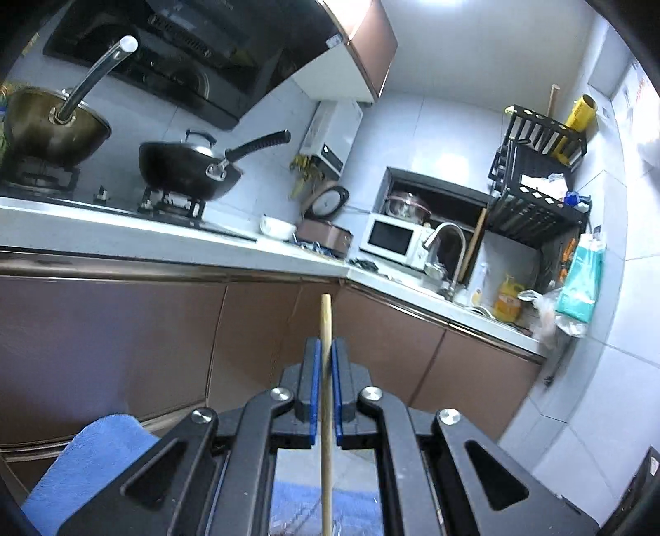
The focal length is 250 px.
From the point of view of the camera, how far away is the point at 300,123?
1218 mm

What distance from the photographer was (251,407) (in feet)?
0.23

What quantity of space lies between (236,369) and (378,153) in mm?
1529

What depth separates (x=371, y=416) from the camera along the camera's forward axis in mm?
70

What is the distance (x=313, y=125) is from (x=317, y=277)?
96.9 cm

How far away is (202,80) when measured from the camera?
577 mm

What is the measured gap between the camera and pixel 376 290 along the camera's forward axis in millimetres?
951

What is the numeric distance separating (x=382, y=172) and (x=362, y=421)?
1.66 m

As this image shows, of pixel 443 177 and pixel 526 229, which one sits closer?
pixel 526 229

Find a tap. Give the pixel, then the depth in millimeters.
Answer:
(463, 249), 1149 millimeters

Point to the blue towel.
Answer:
(89,458)

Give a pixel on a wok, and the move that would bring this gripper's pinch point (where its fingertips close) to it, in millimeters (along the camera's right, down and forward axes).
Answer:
(186, 169), offset (-321, -282, 345)

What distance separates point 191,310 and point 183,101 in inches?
29.62

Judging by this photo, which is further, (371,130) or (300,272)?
(371,130)

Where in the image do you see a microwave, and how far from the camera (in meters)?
[392, 239], 1.446 meters

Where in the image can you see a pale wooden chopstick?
(326, 417)

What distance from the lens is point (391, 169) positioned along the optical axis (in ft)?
5.01

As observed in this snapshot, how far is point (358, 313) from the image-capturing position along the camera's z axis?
0.98 metres

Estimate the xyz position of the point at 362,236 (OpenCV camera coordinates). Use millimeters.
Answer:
(220, -252, 1541)

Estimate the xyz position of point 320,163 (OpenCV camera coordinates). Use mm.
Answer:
(-36, -645, 1328)

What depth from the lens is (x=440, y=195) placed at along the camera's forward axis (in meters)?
1.54
